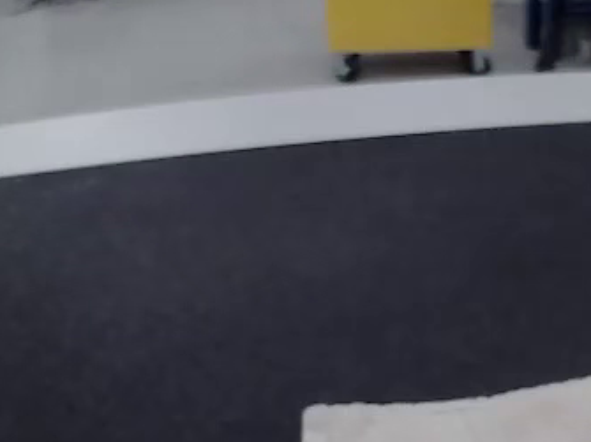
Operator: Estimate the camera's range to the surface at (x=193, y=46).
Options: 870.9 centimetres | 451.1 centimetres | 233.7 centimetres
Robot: 451.1 centimetres
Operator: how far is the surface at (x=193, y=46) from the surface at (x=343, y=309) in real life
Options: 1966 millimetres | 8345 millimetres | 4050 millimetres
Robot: 4050 millimetres
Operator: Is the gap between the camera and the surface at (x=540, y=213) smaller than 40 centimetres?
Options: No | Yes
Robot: No
